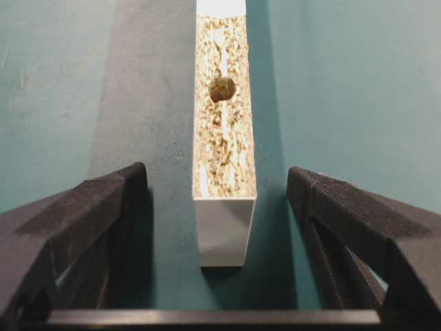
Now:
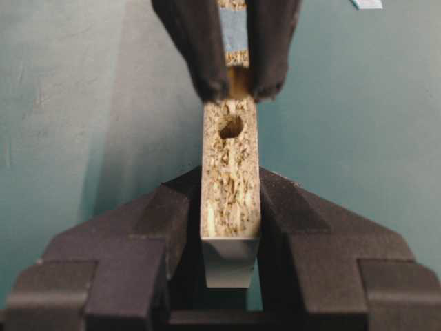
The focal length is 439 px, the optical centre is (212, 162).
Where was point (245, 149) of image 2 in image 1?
moved
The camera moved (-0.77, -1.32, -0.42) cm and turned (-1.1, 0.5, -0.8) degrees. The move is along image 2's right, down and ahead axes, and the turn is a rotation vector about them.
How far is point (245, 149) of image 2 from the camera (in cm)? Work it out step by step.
Match in image 1: it moved, so can't triangulate
Estimated depth ≈ 13.8 cm
